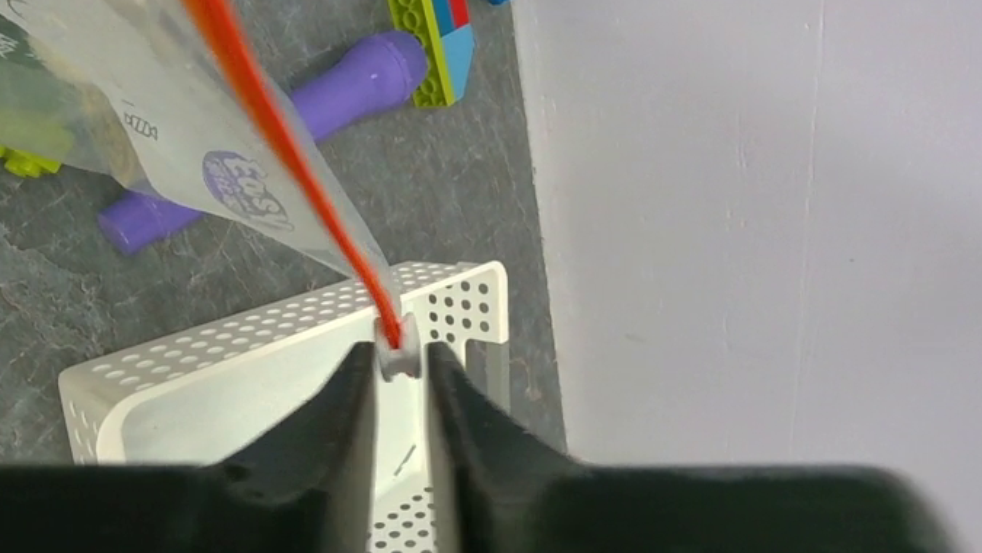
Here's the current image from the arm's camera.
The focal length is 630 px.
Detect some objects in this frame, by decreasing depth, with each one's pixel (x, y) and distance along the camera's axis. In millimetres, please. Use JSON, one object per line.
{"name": "blue toy block", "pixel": [458, 45], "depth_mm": 463}
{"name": "purple plastic bottle", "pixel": [381, 72], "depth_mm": 395}

